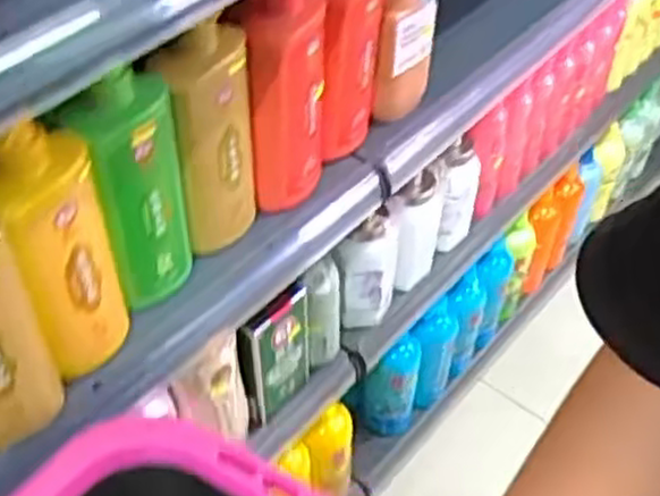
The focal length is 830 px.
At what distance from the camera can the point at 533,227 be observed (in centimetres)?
146.8

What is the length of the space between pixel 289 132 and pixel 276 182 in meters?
0.053

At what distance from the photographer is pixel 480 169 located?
118.2cm

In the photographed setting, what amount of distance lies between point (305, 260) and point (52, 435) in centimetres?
29.8

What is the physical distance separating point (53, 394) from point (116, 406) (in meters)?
0.070

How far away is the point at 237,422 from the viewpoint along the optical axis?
39.18 inches

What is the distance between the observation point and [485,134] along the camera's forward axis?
3.819 ft

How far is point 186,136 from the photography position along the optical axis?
66.9 centimetres

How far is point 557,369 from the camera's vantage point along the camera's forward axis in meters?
1.916

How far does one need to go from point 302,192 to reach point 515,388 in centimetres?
123.4

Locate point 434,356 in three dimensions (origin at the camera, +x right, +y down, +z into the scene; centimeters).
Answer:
(16.7, 17.4, 133.8)

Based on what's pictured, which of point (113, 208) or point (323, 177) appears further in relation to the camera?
point (323, 177)

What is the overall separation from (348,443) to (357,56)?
0.602 meters

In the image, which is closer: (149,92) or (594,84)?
(149,92)

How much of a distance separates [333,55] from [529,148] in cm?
61.7

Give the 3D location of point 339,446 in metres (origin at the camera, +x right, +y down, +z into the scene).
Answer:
(0.013, 0.281, 1.174)

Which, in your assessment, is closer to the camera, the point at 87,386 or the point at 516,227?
the point at 87,386

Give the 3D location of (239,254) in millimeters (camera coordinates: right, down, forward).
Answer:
(-86, 7, 788)

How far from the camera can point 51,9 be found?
0.503m

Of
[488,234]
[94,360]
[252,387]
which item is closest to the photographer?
[94,360]

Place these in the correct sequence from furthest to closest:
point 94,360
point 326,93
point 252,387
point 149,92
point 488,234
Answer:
1. point 488,234
2. point 252,387
3. point 326,93
4. point 94,360
5. point 149,92

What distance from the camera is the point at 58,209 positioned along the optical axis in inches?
22.21

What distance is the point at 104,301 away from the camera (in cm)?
64.5
